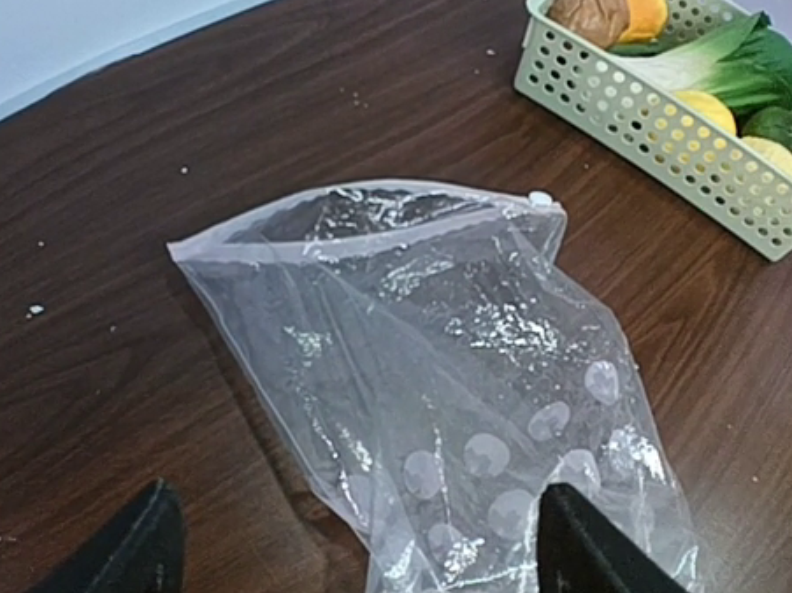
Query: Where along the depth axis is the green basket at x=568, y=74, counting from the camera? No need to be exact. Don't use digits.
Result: Forty-two centimetres
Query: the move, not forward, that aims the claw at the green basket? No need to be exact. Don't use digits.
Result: Sixteen centimetres to the right; one centimetre up
